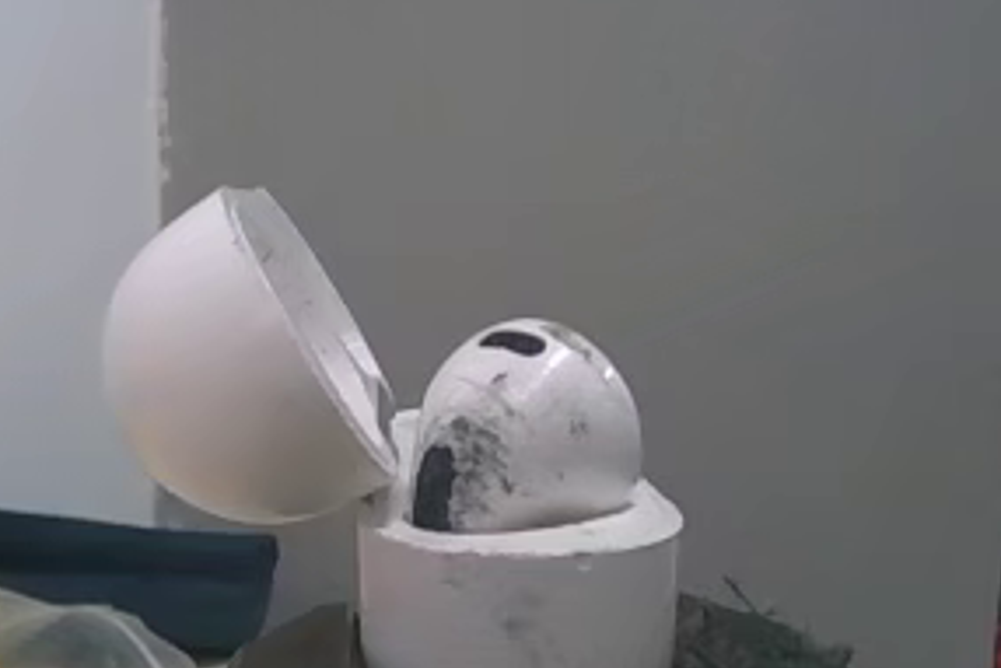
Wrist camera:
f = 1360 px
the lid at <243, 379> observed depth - 0.081 meters
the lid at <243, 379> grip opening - 0.016 meters
